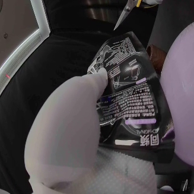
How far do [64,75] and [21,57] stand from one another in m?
0.897

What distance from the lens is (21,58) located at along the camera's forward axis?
844mm

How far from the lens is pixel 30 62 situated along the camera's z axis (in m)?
0.911

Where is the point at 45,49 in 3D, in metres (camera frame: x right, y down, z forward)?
(-0.817, -0.627, 1.047)

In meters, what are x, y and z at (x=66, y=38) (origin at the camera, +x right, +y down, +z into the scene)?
(-0.503, -0.799, 1.160)

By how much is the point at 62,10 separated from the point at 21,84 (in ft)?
3.727

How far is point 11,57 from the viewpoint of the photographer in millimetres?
681

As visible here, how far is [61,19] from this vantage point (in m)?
1.066

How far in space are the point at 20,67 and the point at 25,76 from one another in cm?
28.7

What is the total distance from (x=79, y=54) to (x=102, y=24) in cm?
54.8

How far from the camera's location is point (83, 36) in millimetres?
1141

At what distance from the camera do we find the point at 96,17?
982 mm

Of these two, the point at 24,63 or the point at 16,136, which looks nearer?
the point at 16,136

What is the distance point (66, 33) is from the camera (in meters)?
1.209

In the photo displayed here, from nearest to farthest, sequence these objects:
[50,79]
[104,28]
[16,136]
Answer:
1. [16,136]
2. [50,79]
3. [104,28]

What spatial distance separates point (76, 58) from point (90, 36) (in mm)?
455

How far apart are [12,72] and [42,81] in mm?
677

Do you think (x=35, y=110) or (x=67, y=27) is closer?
(x=35, y=110)

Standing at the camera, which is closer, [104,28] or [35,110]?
[35,110]

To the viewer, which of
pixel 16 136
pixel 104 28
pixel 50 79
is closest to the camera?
pixel 16 136

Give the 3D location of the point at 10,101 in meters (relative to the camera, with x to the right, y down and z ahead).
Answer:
(-1.028, 0.060, 0.611)

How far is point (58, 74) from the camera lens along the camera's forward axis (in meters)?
0.803

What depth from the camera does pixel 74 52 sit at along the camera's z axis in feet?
3.199
